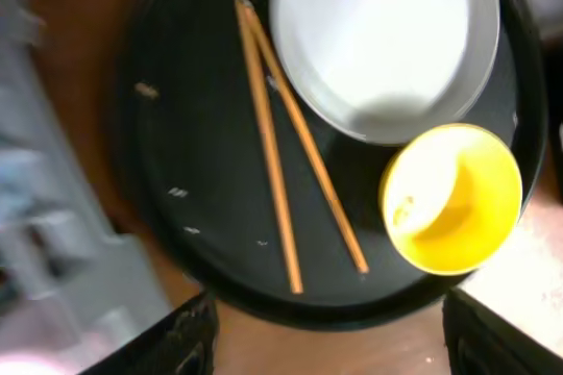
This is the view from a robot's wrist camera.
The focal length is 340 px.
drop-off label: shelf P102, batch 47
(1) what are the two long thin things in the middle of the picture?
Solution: they're two brown sticks that look like a pair of chopsticks.
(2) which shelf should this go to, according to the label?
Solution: it should go to shelf P102.
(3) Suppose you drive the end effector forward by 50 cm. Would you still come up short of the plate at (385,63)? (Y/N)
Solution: N.
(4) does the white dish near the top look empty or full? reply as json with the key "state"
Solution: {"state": "empty"}
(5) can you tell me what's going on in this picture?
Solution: a black round tray holds a white dish, a yellow cup-like bowl and two thin brown sticks that look like chopsticks. it sits on a brownish surface, with a blurry grey object off to the left. dark gripper fingers poke in at the bottom edge.
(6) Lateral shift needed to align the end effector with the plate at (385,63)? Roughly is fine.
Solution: 4 cm to the right.
